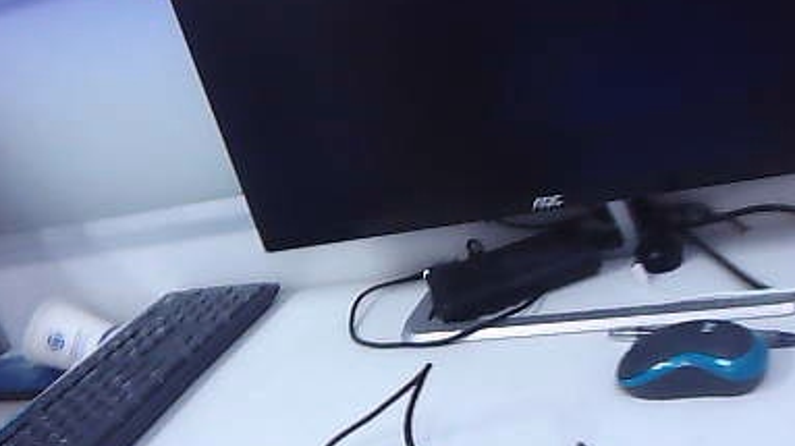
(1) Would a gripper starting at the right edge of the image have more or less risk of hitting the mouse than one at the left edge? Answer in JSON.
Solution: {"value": "more"}
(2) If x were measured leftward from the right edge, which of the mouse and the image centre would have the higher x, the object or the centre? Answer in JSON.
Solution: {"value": "the centre"}
